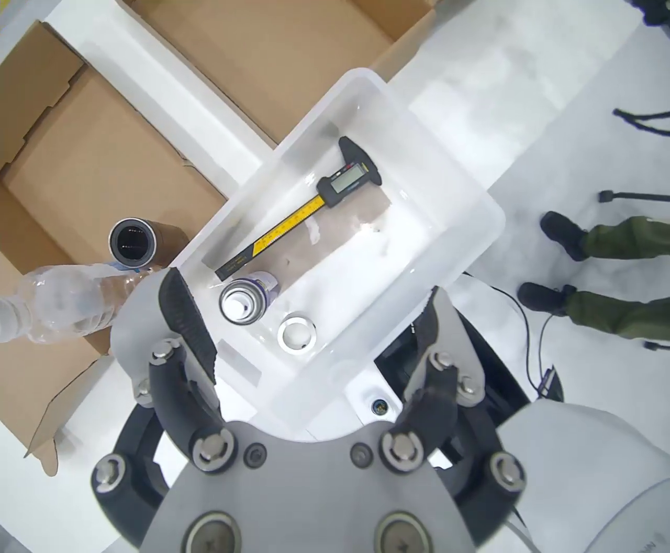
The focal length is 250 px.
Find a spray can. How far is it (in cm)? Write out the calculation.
Pixel: (245, 300)
Opposite edges: (240, 278), (260, 317)
Apparent size = sqrt((260 - 240)^2 + (317 - 278)^2) = 44 px
Physical size: about 4.1 cm
Distance = focal length * physical size / apparent size = 250 * 4.1 / 44 = 23.3 cm
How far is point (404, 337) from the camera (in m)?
0.860
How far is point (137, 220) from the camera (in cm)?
24.2
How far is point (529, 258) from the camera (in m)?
1.055
